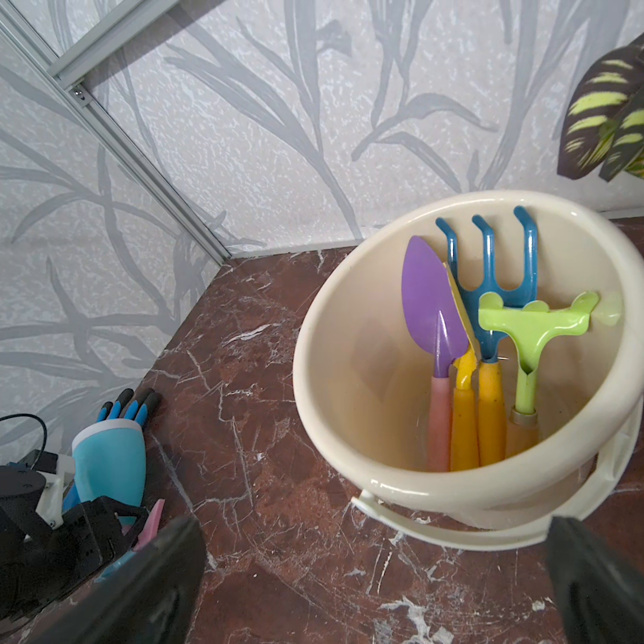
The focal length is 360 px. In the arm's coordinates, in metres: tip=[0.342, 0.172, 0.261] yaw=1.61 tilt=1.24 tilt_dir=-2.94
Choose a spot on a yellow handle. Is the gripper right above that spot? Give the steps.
Yellow handle: at (465, 423)
Spot straight below the gripper: (521, 627)
Gap right in the picture ≈ -0.003 m
Gap up in the picture ≈ 0.119 m
Picture right, in the arm's axes = (cos(yaw), sin(yaw)) = (cos(1.61), sin(1.61)) = (-0.039, 0.999)
Picture up, in the arm's axes = (-sin(yaw), cos(yaw)) = (-0.999, -0.039)
Move = gap right * picture right + gap up * picture up = -0.003 * (-0.039, 0.999) + 0.119 * (-0.999, -0.039) = (-0.119, -0.008) m
Target = tip + move = (0.342, 0.172) + (-0.119, -0.008) = (0.223, 0.164) m
Distance to move = sqrt((-0.119)^2 + (-0.008)^2) = 0.119 m
Lined up (within 0.02 m)? 0.119 >= 0.02, so no
